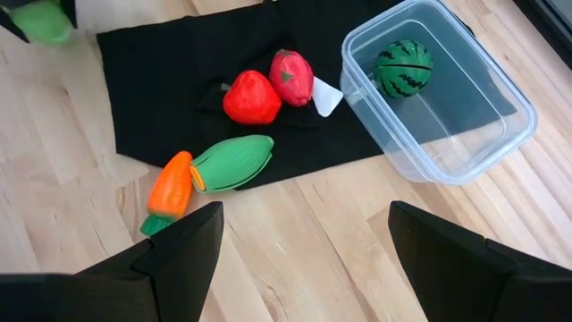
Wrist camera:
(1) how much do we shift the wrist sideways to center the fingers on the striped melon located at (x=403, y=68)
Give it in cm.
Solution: Should be 11.2 cm to the right.
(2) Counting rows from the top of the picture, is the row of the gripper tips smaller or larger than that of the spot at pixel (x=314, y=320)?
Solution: The row number is smaller for the gripper tips.
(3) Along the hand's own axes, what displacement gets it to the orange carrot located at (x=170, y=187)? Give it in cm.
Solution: Shift 12.2 cm to the left, 6.6 cm down and 16.2 cm forward.
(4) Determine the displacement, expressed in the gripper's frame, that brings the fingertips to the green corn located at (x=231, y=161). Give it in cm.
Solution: The hand-frame displacement from the fingertips to the green corn located at (x=231, y=161) is 6.1 cm to the left, 4.1 cm down and 16.8 cm forward.
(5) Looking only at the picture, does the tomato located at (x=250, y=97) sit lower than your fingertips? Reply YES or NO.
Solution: NO.
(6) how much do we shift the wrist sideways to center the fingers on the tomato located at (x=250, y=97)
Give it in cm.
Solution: Should be 4.4 cm to the left.
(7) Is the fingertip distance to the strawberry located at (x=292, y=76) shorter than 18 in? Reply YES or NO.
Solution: YES
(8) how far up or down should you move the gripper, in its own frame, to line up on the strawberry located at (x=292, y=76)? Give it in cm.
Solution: The up/down move of the end effector in its own frame that lines it up with the strawberry located at (x=292, y=76) is 3.4 cm up.
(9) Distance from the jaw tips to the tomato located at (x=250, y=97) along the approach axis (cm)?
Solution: The tomato located at (x=250, y=97): 20.1 cm.
